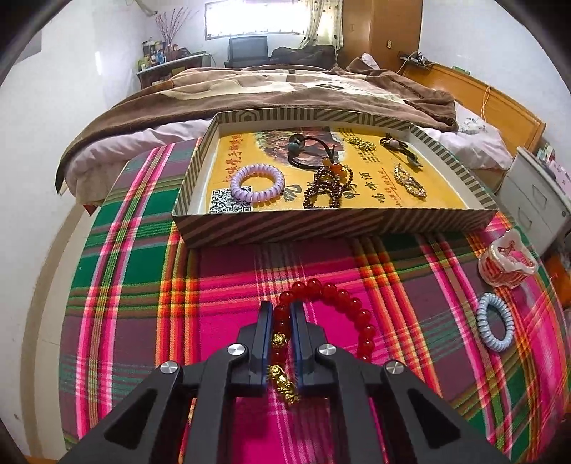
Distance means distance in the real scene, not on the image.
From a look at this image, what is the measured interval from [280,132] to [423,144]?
232 millimetres

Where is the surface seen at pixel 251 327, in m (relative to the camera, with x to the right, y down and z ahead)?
(-0.014, 0.035, 0.095)

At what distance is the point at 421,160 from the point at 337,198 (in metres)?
0.203

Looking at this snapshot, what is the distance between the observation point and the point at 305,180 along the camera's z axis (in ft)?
0.676

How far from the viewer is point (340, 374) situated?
0.210 ft

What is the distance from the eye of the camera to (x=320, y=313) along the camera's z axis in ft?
0.425

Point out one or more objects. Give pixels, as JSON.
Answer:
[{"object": "pearly hair clip", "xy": [506, 262]}, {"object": "light blue spiral hair tie", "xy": [494, 327]}, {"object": "lilac spiral hair tie", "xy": [256, 183]}]

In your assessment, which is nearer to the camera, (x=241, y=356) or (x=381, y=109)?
(x=241, y=356)

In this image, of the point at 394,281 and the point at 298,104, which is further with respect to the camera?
the point at 298,104

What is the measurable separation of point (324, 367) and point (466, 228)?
0.217 metres

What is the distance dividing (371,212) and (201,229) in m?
0.116

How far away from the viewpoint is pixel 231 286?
140 millimetres

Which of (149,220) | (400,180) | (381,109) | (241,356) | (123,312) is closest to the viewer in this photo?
(241,356)

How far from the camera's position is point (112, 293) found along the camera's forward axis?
129 mm

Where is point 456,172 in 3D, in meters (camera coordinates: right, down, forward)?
(0.239, -0.107, 0.218)

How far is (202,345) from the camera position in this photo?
11.5 centimetres

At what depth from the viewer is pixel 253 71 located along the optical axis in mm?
1080

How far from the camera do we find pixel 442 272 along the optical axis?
0.148 m
